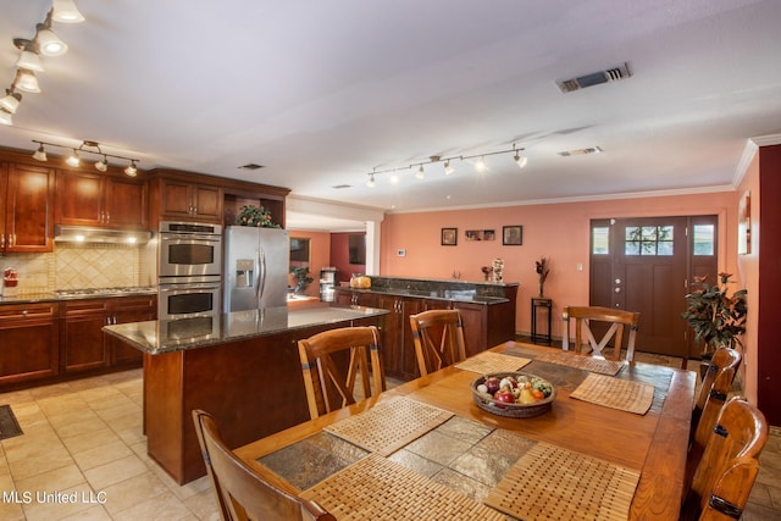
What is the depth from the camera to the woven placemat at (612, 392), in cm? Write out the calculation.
Opposite edges: (578, 385), (652, 403)
Real size parallel to the image plane ≈ 31.3 cm
Apparent size = √((652 - 578)² + (403 - 385)²) = 76 px
Focal length ≈ 390 px
Depth = focal length · real size / apparent size = 390 · 31.3 / 76 = 160.6 cm
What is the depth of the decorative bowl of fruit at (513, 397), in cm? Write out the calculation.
Opposite edges: (472, 393), (556, 393)
Real size parallel to the image plane ≈ 30.9 cm
Apparent size = 556 - 472 = 84 px
Depth = focal length · real size / apparent size = 390 · 30.9 / 84 = 143.5 cm
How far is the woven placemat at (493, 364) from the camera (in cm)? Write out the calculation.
Opposite edges: (455, 365), (530, 359)
Real size parallel to the image plane ≈ 39.0 cm
Apparent size = √((530 - 455)² + (365 - 359)²) = 75 px
Depth = focal length · real size / apparent size = 390 · 39.0 / 75 = 202.8 cm
